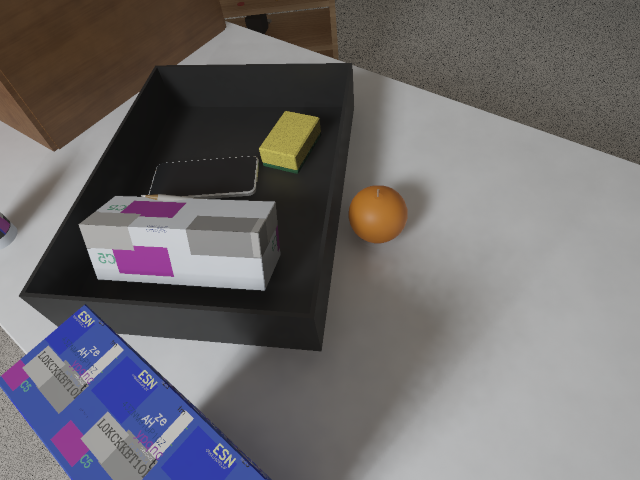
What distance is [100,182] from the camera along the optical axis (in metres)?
0.558

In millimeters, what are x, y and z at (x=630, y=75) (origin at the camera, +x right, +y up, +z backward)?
(1176, 623, -1695)

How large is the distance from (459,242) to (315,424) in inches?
10.30

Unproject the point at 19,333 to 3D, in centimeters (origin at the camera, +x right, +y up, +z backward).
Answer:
(-34.2, -10.6, -50.9)

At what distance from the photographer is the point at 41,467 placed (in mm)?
1053

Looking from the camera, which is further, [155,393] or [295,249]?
[295,249]

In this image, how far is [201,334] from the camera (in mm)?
466

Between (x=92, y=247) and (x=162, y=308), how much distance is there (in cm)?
12.4

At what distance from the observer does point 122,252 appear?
47.9cm

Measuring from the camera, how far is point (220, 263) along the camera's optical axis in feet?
1.529

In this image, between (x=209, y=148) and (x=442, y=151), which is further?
(x=209, y=148)

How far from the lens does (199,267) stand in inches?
18.63

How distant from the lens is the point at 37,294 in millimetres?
446

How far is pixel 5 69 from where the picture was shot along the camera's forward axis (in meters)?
0.594

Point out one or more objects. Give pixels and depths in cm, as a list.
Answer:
- sponge (290, 142): 60.4 cm

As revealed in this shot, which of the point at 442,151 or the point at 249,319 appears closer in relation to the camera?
the point at 249,319

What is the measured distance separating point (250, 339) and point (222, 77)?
417 mm

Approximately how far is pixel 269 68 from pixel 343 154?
0.191 metres
